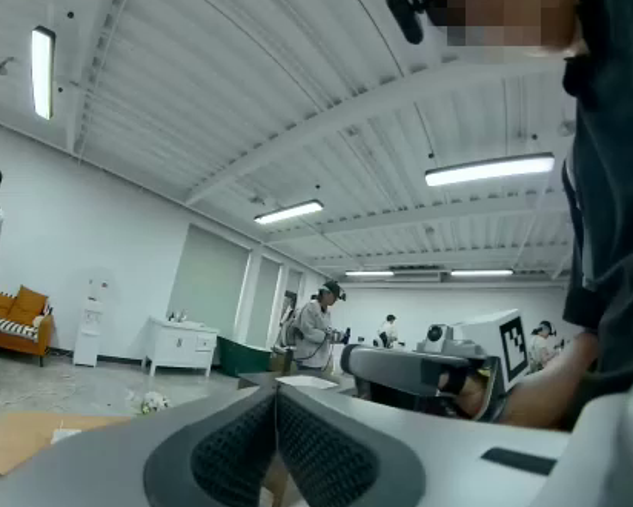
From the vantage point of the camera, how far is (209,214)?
12.668 feet

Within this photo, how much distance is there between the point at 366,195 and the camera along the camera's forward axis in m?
3.220

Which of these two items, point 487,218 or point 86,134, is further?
point 487,218

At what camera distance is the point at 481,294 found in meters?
4.674

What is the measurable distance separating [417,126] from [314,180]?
4.639 ft

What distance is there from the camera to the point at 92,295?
2134 millimetres

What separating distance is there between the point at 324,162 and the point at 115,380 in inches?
142.97

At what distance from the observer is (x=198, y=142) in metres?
2.382

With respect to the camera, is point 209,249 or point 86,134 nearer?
point 86,134

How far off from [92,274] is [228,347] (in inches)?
97.97

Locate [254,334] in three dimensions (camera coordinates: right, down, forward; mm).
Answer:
(-1383, 1833, 4892)

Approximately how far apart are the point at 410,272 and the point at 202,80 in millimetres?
5134

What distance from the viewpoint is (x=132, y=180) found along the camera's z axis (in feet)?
9.053

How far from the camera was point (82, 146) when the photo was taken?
6.787 ft

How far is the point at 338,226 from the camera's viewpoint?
4028 mm

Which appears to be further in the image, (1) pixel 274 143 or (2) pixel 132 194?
(2) pixel 132 194

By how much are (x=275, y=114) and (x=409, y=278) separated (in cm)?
451.0

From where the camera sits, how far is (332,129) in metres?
1.974

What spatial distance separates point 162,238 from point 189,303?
1243mm

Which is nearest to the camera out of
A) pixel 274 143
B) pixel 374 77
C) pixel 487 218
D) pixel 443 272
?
pixel 374 77

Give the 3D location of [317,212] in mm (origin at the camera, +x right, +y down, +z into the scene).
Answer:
(19, -676, 3848)

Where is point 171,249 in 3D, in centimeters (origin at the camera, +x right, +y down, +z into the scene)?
(-241.4, -10.5, 340.6)

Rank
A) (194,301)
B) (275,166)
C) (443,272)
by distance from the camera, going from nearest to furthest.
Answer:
1. (275,166)
2. (194,301)
3. (443,272)
